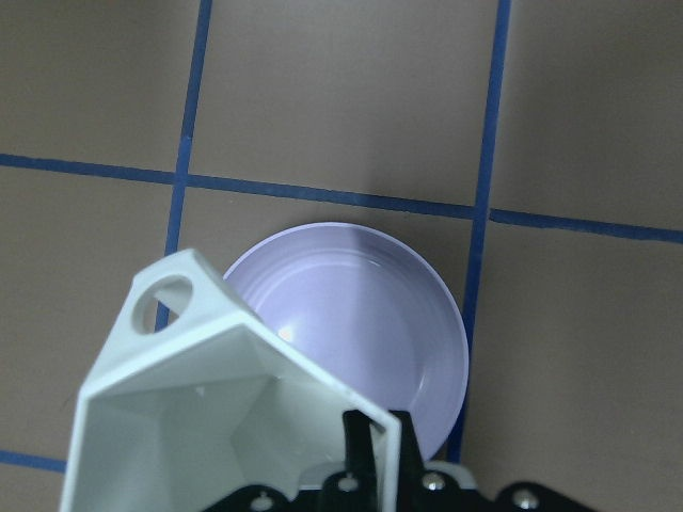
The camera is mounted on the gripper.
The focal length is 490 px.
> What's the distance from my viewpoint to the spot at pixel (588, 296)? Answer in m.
0.375 metres
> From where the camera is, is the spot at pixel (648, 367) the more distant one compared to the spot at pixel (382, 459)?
Yes
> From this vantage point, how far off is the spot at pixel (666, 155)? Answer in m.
0.374 metres
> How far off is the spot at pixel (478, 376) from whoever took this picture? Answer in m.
0.378 metres
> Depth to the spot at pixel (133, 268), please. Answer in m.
0.397 metres
